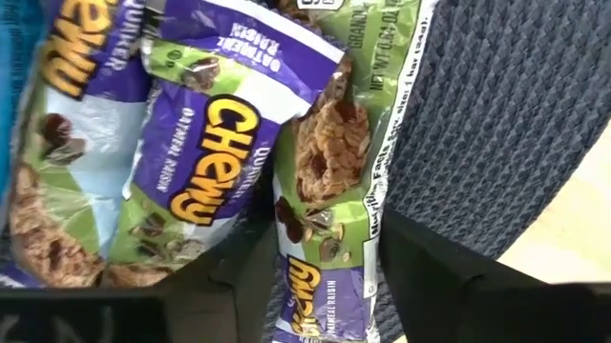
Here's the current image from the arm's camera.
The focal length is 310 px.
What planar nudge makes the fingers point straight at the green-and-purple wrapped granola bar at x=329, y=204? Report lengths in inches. 0.2 in to the left; 0.7 in up.
